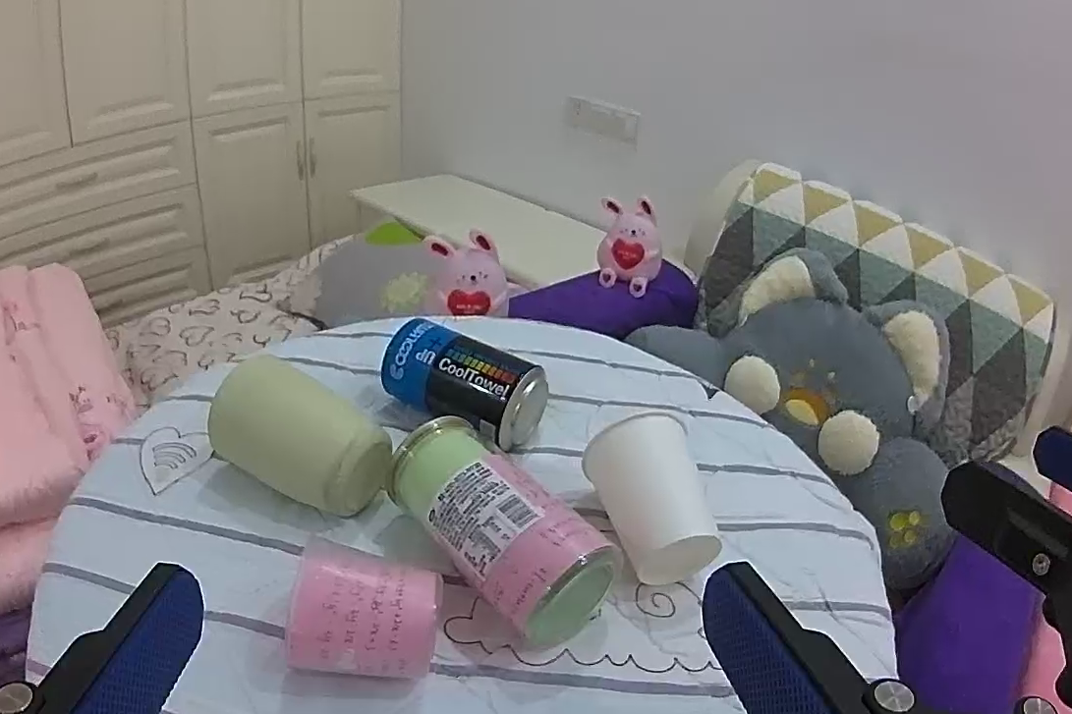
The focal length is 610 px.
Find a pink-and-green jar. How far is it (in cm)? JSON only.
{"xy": [501, 527], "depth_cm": 28.7}
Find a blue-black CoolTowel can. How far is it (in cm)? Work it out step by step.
Pixel: (462, 376)
Edges: (386, 347), (541, 416)
Span in the image = √((541 − 386)² + (416 − 347)²) = 170 px
True span ≈ 12.1 cm
Distance = focal length × true span ÷ span in the image = 610 × 12.1 ÷ 170 = 43.4 cm
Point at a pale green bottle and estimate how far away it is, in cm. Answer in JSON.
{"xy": [294, 445], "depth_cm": 34.4}
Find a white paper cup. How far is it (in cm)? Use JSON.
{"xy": [648, 493], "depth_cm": 32.2}
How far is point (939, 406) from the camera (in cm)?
66.9
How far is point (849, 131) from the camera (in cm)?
88.3
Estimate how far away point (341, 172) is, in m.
2.017
